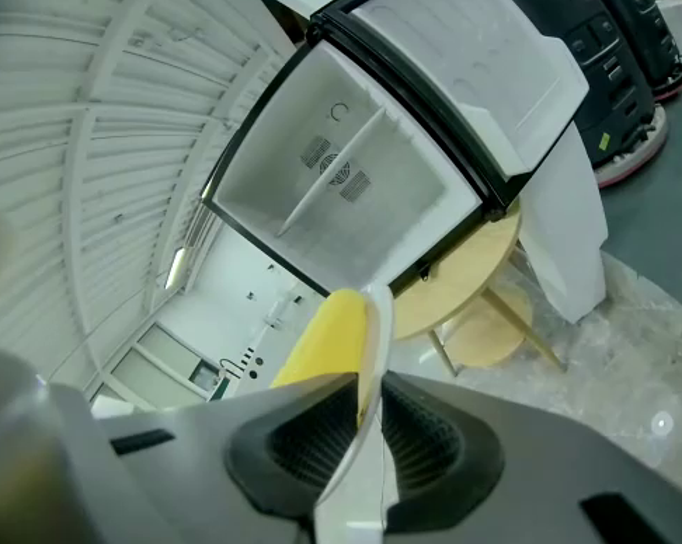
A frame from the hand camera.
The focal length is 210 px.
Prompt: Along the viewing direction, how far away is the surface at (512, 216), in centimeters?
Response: 31.9

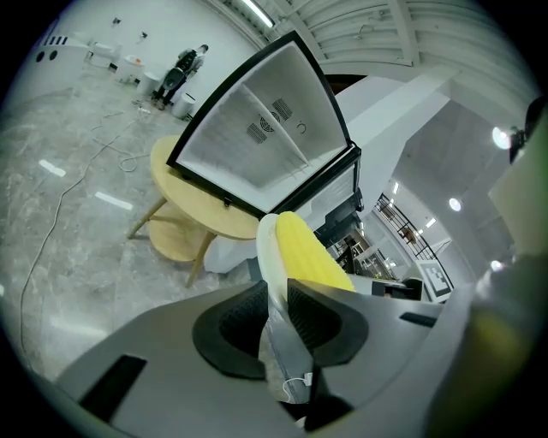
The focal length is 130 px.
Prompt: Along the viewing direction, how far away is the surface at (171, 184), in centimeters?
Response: 28.8

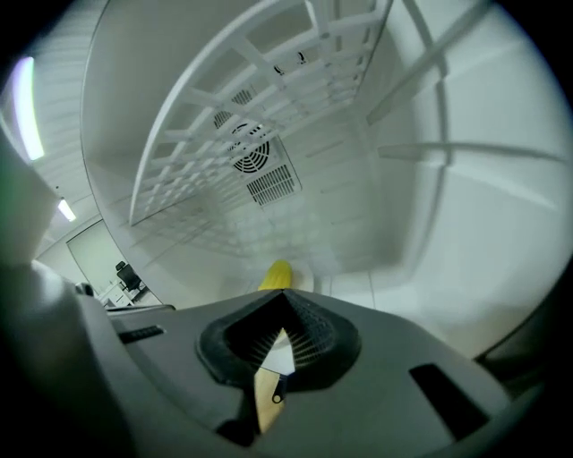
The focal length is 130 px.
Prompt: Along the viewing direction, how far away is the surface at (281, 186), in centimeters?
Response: 23.2

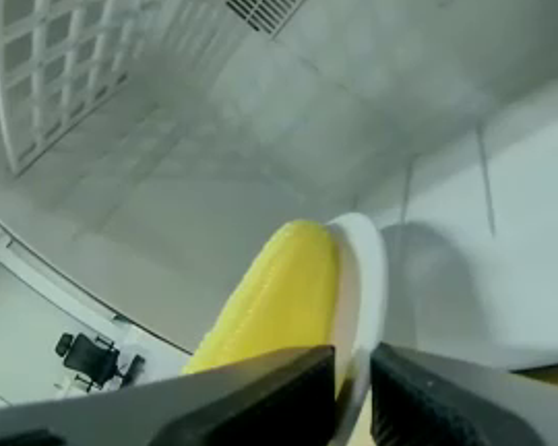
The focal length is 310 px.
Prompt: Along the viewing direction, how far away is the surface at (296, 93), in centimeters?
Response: 28.2

